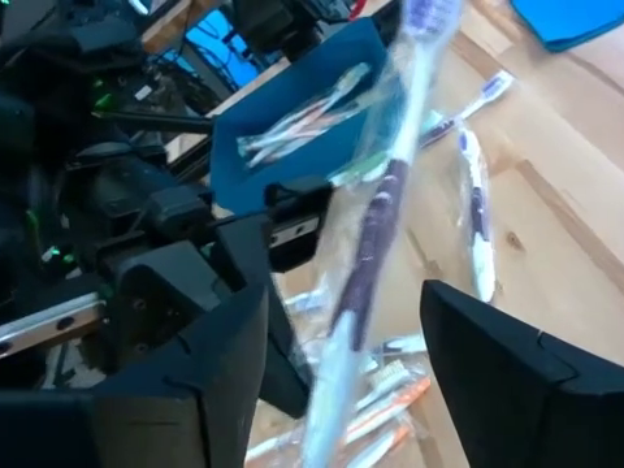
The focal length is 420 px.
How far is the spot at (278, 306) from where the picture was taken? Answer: 16.0 cm.
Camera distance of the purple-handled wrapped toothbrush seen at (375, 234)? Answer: 14.8 cm.
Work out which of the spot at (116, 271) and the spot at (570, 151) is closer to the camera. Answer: The spot at (116, 271).
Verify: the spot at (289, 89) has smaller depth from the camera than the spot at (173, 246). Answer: No.
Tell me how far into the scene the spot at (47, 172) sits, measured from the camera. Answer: 20.8 cm.
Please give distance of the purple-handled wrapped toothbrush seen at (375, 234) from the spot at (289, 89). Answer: 48.4 cm.
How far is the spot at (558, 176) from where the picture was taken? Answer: 33.9 cm.
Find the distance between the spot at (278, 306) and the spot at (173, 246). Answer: 4.5 cm.
